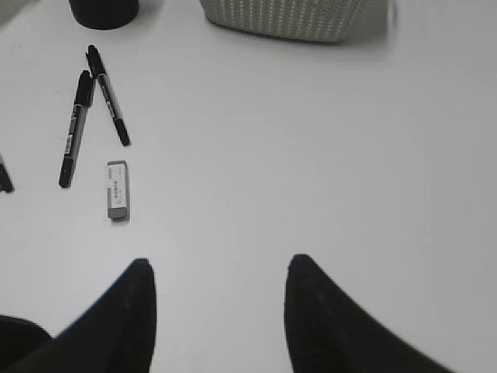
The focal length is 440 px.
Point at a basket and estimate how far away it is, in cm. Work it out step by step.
Location: (284, 15)
Edge pixels: (210, 21), (355, 21)
Apparent size = 355 − 210 = 145 px
True size ≈ 15.3 cm
Depth = focal length × true size / apparent size = 440 × 15.3 / 145 = 46.4 cm
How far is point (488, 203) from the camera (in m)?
0.38
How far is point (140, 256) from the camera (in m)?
0.34
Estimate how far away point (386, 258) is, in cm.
34.9
